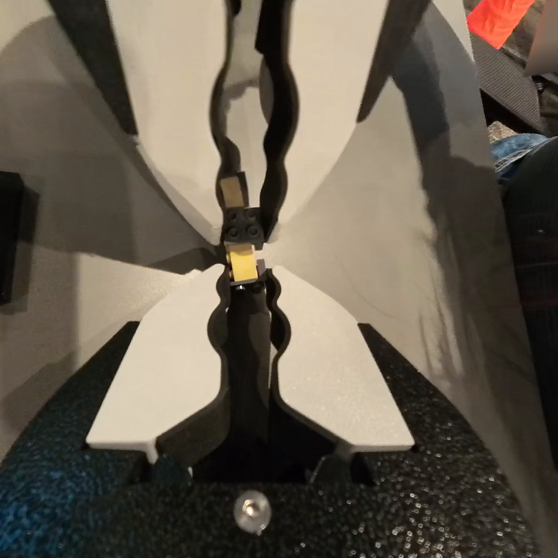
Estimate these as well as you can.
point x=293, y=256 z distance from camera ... 16.8 cm
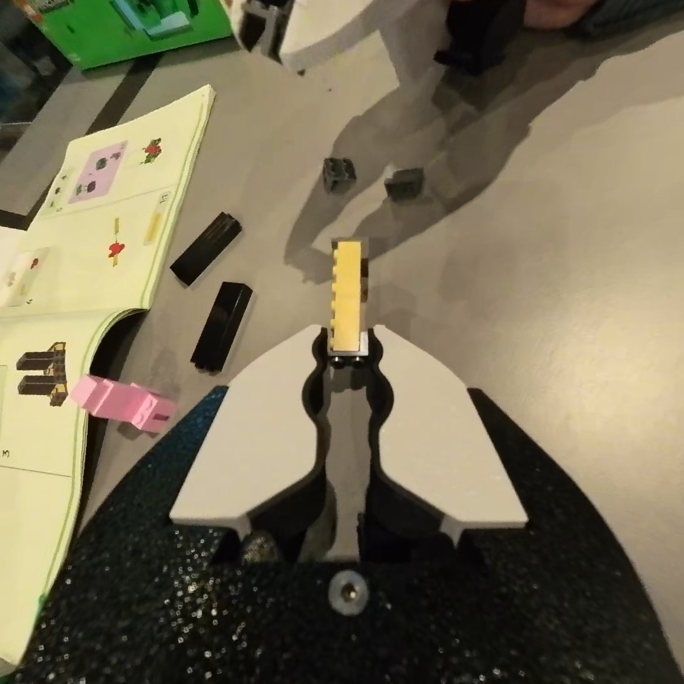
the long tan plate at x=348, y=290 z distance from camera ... 14.0 cm
